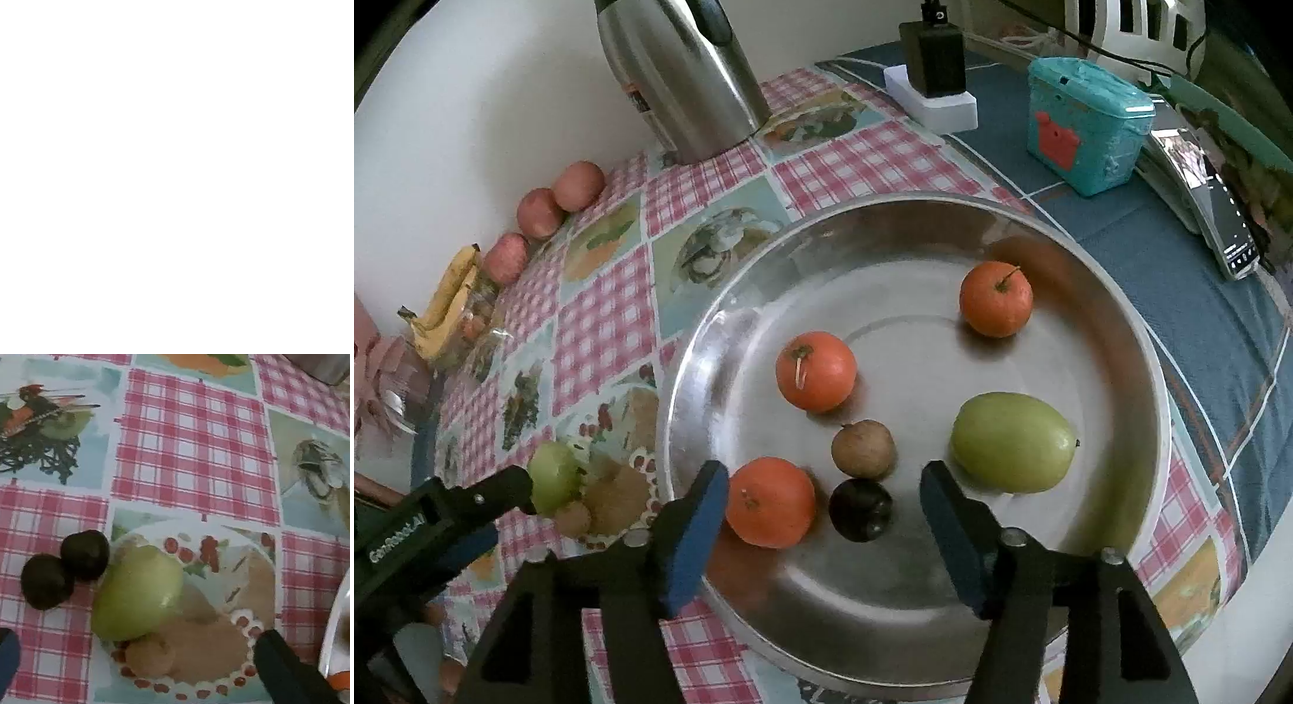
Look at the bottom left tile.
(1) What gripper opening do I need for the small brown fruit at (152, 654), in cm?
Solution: 2.5cm
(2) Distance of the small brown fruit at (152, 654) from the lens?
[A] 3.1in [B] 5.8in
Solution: [B] 5.8in
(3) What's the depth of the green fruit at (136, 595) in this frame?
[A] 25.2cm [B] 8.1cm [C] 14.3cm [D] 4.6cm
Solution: [C] 14.3cm
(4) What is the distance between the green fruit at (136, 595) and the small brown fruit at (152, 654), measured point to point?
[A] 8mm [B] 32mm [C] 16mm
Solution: [B] 32mm
